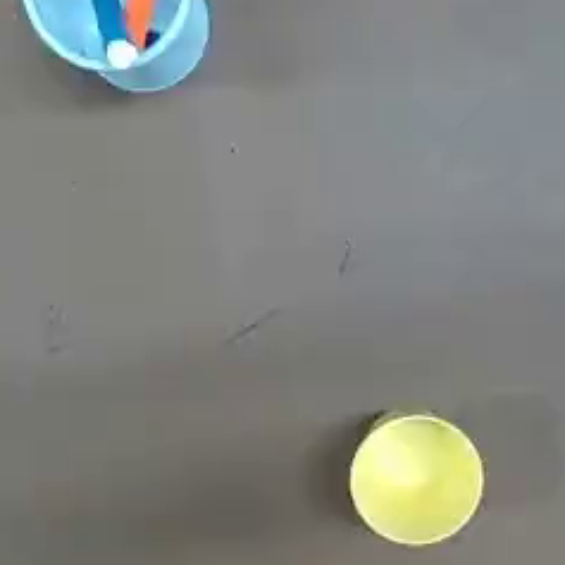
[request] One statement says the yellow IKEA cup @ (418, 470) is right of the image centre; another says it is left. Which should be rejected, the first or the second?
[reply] The second
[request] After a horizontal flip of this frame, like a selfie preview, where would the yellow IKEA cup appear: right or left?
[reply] Left
